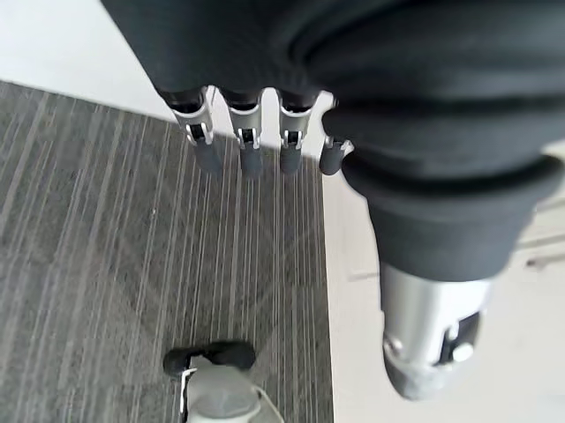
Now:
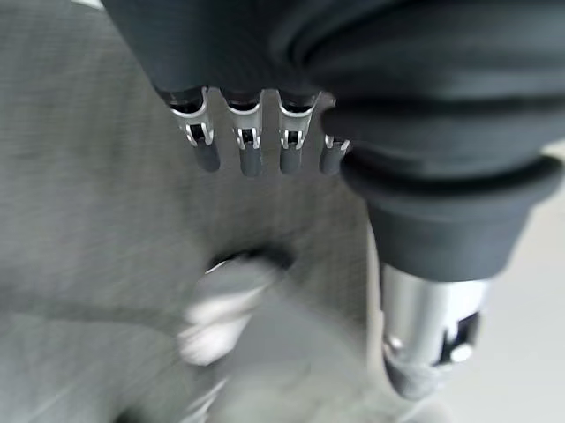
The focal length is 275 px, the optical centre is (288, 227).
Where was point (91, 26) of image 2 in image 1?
[16, 109]
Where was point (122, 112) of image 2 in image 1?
[50, 194]
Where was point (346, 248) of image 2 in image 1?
[300, 307]
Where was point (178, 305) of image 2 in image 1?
[117, 402]
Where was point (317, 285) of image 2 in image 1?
[272, 352]
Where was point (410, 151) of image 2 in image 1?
on the gripper
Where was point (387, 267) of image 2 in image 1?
on the gripper
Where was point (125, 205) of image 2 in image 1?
[53, 296]
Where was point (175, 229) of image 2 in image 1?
[111, 315]
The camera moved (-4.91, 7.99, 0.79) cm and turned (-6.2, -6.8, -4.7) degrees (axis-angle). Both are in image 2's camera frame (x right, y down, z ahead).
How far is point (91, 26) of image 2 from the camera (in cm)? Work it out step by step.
In image 1: (16, 109)
Lens distortion: small
Without the rotation = (16, 109) rotated by (6.2, 6.8, 4.7) degrees = (72, 66)
Disparity in y = 66 - 26 = 40 px
Pixels from centre = 66 - 227 = -161 px
Depth = (focal length * move down - pixels from centre * move ahead) / disparity = (275 * 7.99 - (-161) * 0.79) / 40 = (2197.25 - (-127.19)) / 40 = 2324.44 / 40 = 58.1 cm
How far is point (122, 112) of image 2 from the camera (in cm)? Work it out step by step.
In image 1: (50, 194)
Lens distortion: small
Without the rotation = (50, 194) rotated by (6.2, 6.8, 4.7) degrees = (102, 151)
Disparity in y = 151 - 112 = 39 px
Pixels from centre = 151 - 227 = -76 px
Depth = (focal length * move down - pixels from centre * move ahead) / disparity = (275 * 7.99 - (-76) * 0.79) / 39 = (2197.25 - (-60.04)) / 39 = 2257.29 / 39 = 57.9 cm
